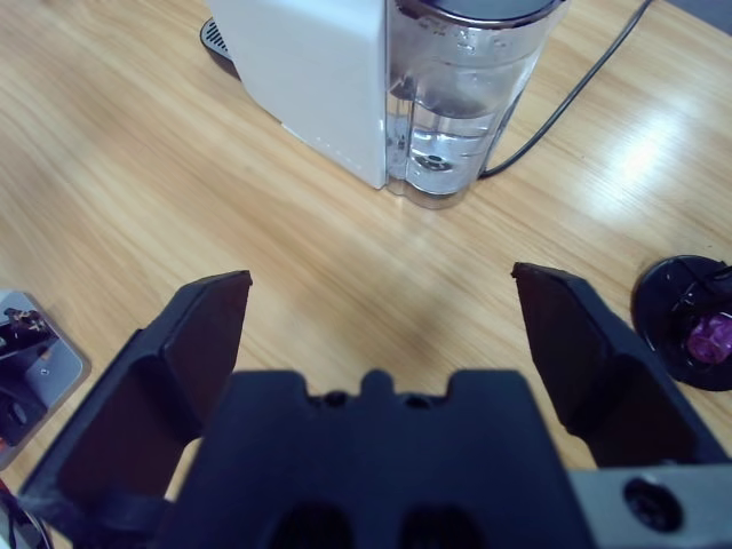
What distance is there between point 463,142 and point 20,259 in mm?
402

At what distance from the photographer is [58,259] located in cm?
30.3

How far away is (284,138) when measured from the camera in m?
0.338

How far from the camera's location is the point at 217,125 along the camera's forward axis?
0.344 metres

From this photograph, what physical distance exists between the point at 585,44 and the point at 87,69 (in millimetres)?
556

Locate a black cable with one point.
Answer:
(572, 96)

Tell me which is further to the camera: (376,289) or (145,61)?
(145,61)

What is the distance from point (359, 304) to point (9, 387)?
0.273 m

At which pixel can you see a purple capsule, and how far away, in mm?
[711, 334], 232 mm

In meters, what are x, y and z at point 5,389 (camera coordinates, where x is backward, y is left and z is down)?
(-0.242, 0.276, 0.074)

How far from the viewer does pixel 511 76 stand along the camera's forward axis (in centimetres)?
18.4

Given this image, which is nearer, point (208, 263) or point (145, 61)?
point (208, 263)

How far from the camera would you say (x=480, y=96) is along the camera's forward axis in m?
0.192

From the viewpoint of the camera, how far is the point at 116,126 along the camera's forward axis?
346 millimetres

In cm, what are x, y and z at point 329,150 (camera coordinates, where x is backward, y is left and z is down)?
(-31.2, 4.2, -12.9)

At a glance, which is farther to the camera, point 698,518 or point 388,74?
point 388,74

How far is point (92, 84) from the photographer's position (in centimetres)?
36.4

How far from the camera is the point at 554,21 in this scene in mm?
165

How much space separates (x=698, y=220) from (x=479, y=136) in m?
0.238
